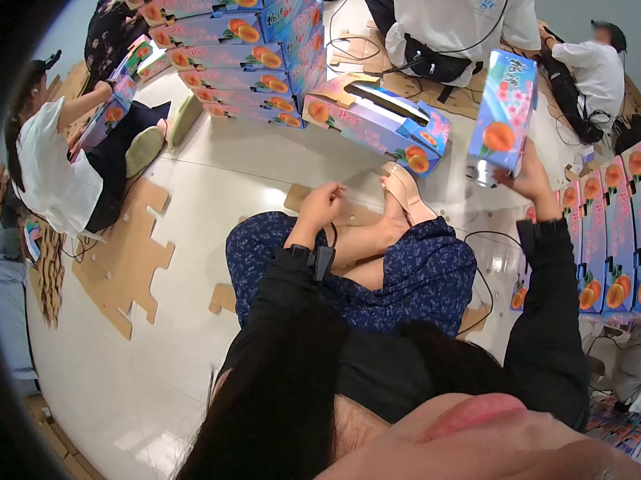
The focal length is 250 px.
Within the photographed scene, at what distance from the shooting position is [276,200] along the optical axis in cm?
73.5

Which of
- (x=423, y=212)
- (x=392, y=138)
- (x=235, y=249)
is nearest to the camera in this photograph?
(x=235, y=249)

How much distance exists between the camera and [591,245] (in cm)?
32.6

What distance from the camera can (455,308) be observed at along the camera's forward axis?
0.484 metres

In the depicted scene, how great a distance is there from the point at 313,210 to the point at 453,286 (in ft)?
1.171

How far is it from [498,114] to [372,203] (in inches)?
17.58

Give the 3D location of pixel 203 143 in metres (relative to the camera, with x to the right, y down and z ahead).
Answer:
(-0.443, -0.347, 0.780)

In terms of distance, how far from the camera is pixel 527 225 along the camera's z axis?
1.067ft

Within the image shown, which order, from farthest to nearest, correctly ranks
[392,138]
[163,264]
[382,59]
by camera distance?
[382,59] > [163,264] > [392,138]

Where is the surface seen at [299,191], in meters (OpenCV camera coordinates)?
(-0.065, -0.146, 0.732)

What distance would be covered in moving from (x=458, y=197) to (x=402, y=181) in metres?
0.230

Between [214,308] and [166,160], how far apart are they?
58.8 centimetres

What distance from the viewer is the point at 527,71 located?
0.780 ft

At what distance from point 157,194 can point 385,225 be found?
0.795 meters

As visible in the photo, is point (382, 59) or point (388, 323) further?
point (382, 59)

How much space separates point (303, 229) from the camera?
487 millimetres

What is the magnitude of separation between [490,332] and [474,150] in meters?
0.633

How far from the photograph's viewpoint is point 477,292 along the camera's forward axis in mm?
638

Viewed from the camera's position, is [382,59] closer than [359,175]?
No

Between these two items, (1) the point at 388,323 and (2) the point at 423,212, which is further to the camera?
(2) the point at 423,212

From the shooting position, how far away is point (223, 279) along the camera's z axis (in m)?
0.697

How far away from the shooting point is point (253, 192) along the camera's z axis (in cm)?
74.3

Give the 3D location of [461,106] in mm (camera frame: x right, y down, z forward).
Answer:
(522, -523, 729)
